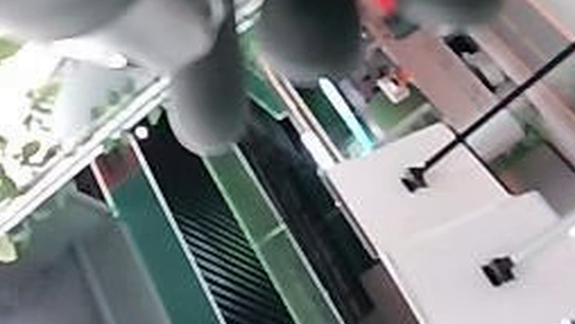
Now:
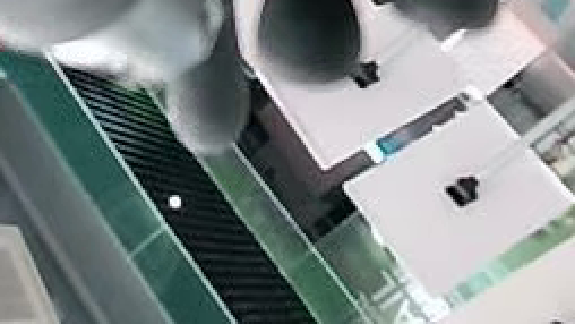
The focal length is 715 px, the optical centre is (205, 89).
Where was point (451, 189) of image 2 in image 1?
out of view
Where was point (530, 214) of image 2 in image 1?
out of view
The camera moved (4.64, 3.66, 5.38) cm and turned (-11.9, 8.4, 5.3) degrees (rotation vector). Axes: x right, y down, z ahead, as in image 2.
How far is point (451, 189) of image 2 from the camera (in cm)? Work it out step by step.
Same point in image 1: out of view, so can't triangulate
Estimated depth ≈ 127.7 cm
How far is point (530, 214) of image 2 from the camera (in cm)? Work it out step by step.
Same point in image 1: out of view, so can't triangulate
Estimated depth ≈ 122.8 cm
